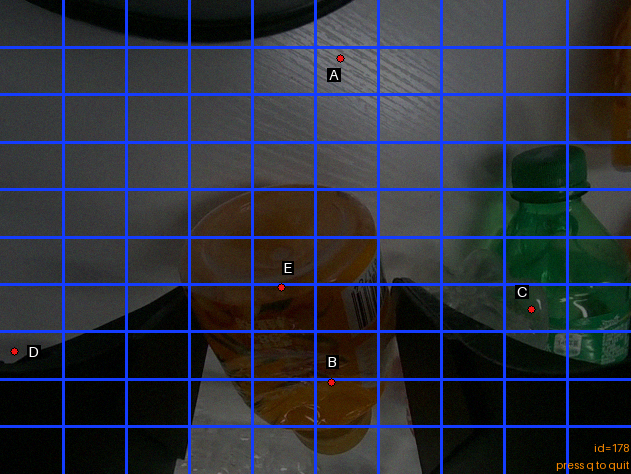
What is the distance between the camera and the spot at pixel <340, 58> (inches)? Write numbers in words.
Six inches
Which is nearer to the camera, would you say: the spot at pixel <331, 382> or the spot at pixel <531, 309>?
The spot at pixel <331, 382>
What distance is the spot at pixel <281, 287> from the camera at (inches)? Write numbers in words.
Four inches
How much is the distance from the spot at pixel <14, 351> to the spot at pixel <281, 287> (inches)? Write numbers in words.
Five inches
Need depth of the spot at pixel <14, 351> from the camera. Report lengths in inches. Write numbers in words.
Six inches
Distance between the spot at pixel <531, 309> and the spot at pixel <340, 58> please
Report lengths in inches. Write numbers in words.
Five inches
